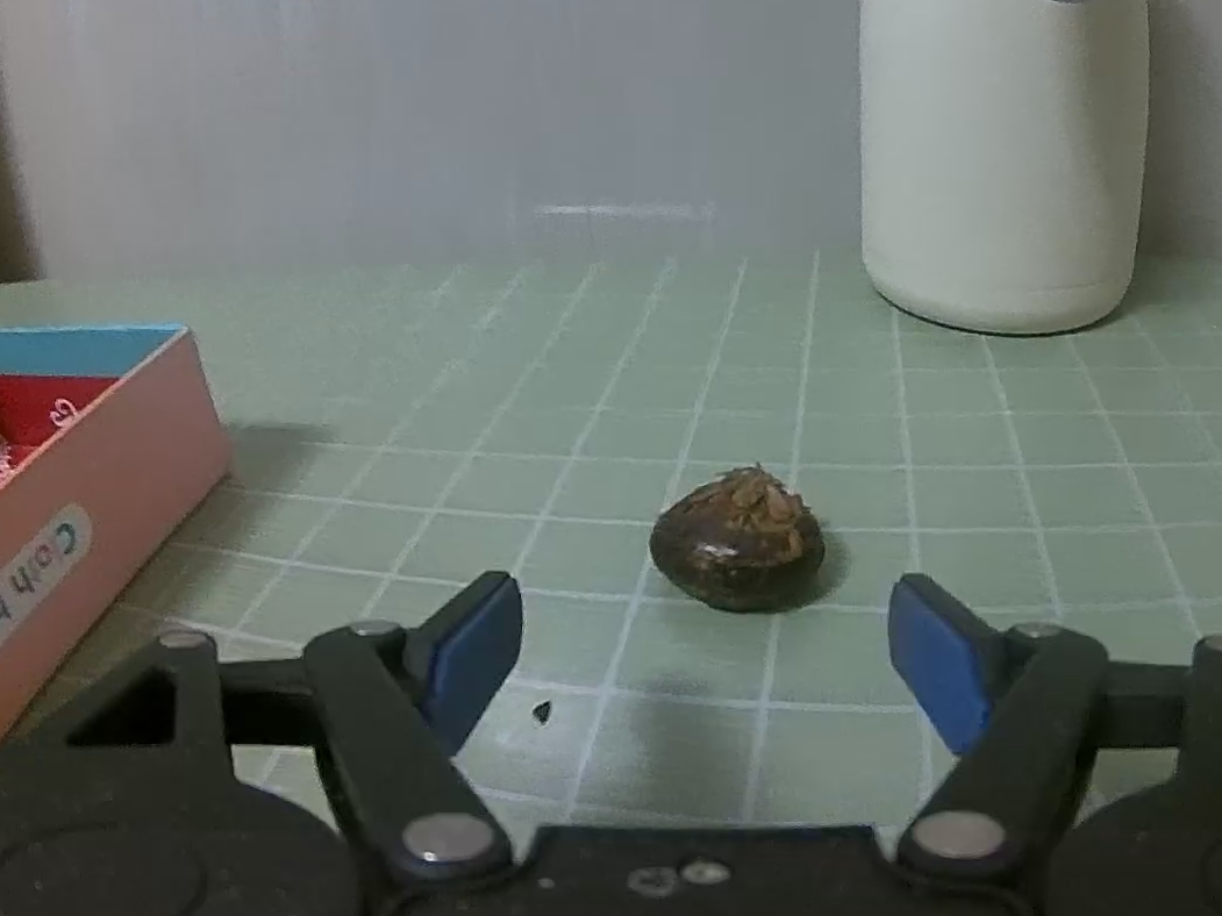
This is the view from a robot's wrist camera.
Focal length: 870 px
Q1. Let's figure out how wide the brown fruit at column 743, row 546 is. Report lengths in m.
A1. 0.039 m

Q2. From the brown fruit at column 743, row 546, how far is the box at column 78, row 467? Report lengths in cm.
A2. 19.3 cm

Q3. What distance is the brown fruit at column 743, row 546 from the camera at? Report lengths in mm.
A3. 205 mm

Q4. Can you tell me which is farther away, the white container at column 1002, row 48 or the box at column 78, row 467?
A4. The white container

